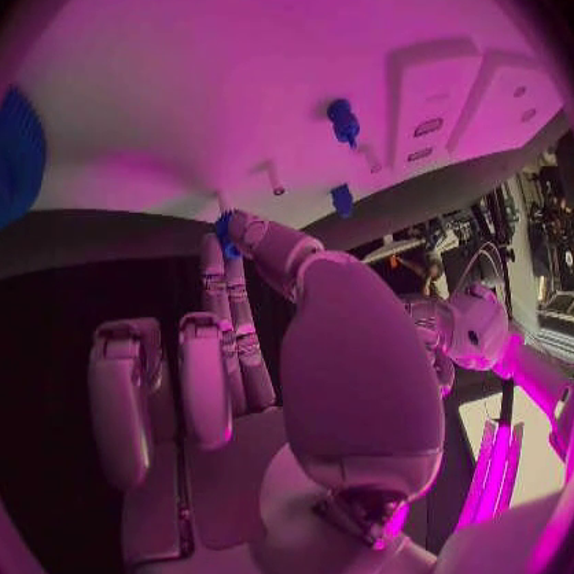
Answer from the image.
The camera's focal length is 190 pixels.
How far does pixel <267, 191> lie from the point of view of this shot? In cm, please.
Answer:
The camera is 14.8 cm from pixel <267, 191>.
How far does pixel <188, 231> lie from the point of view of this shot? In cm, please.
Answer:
The camera is 16.5 cm from pixel <188, 231>.
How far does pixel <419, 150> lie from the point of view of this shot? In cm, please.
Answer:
The camera is 12.0 cm from pixel <419, 150>.
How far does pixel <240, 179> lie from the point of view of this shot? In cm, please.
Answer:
The camera is 12.1 cm from pixel <240, 179>.
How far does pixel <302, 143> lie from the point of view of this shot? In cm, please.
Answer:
The camera is 10.7 cm from pixel <302, 143>.
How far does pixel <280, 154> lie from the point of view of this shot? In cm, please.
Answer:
The camera is 11.2 cm from pixel <280, 154>.
